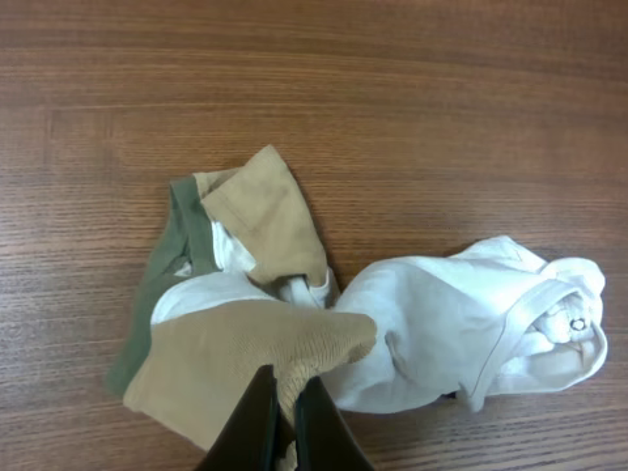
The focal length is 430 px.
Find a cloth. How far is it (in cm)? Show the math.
Position in the image: (487, 314)
Edge pixels: (448, 258), (480, 409)
Size in the image = sqrt((480 - 448)**2 + (409 - 258)**2) = 154 px
Real size ~ 9.7 cm
Distance from the camera = focal length * real size / size in the image = 430 * 9.7 / 154 = 27.1 cm
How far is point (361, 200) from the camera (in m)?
0.300
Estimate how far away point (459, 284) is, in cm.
27.4
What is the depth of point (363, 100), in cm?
31.9
